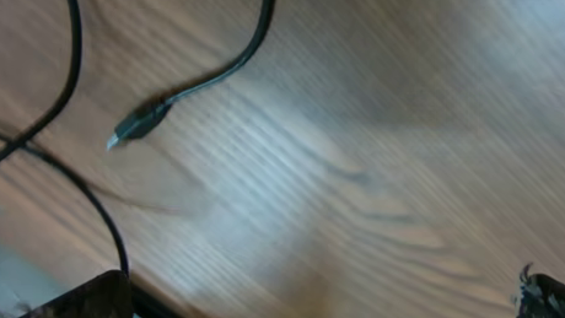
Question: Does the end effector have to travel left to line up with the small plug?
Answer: Yep

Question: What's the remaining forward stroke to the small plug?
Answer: I'd say 14.4 centimeters.

